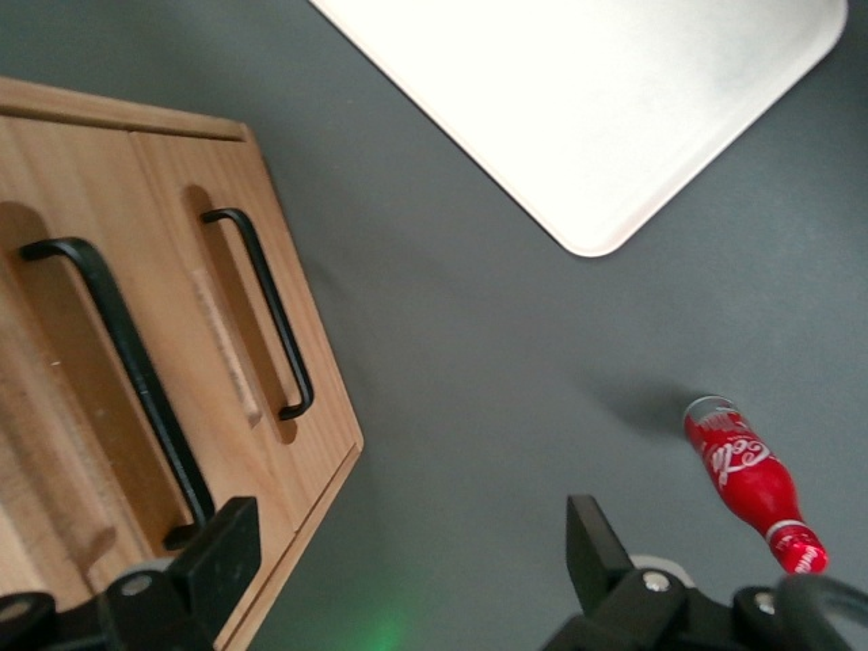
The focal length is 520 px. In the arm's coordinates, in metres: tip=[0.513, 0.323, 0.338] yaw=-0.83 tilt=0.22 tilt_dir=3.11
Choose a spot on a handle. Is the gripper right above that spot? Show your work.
Handle: pixel (288, 412)
Spot straight below the gripper: (490, 274)
Error right in the image ≈ -0.150 m
Error up in the image ≈ -0.086 m
Image right, in the arm's axes = (cos(yaw), sin(yaw)) = (cos(-0.83), sin(-0.83)) = (0.675, -0.738)
Image up, in the arm's axes = (-sin(yaw), cos(yaw)) = (0.738, 0.675)
Move = error right × image right + error up × image up = -0.150 × (0.675, -0.738) + (-0.086) × (0.738, 0.675) = (-0.165, 0.053) m
New position = tip + move = (0.513, 0.323) + (-0.165, 0.053) = (0.348, 0.376) m
Length of the move = √((-0.165)² + 0.053²) = 0.173 m
Lined up (within 0.02 m)? 0.173 ≥ 0.02, so no
